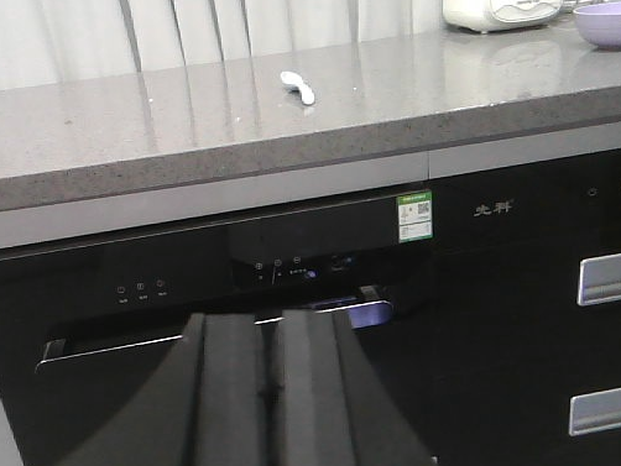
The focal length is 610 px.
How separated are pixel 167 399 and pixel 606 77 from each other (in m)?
0.859

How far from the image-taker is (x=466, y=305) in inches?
34.68

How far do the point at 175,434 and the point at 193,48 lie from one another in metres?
1.278

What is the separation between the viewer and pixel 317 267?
80.7 centimetres

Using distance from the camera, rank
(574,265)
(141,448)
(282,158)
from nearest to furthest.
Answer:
(141,448), (282,158), (574,265)

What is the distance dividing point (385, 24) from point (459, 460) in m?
0.869

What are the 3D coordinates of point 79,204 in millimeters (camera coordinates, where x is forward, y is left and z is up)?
(716, 276, 34)

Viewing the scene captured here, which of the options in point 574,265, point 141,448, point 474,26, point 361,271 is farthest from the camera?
point 474,26

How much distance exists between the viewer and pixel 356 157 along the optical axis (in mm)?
760

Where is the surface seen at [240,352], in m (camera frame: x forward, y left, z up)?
(0.101, 0.011, -0.020)

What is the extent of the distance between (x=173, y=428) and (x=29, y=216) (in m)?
0.706

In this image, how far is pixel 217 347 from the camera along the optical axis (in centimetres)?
10.2

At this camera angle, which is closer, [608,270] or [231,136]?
[231,136]

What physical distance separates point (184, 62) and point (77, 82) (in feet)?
0.746

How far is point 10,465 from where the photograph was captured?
830 millimetres

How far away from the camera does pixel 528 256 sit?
2.847ft

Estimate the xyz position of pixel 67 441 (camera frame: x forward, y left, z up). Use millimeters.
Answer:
(829, 329, -282)

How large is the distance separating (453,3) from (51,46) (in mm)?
825

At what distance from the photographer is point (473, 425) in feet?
3.189

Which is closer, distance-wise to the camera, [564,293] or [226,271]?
[226,271]

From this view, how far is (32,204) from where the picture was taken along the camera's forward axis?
70.4 cm

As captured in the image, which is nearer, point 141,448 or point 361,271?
point 141,448

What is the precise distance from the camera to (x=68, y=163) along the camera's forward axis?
71.3 centimetres
